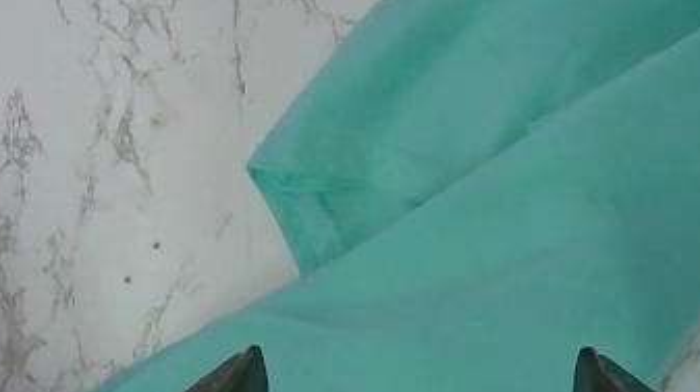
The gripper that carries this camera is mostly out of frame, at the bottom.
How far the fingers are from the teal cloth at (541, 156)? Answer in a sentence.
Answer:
Distance from the claw tips to the teal cloth is estimated at 13.2 cm.
